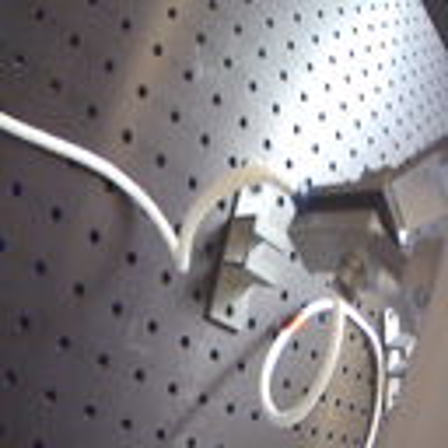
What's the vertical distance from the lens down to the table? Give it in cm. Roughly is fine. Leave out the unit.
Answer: 21
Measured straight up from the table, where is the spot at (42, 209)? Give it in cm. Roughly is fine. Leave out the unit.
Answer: 0
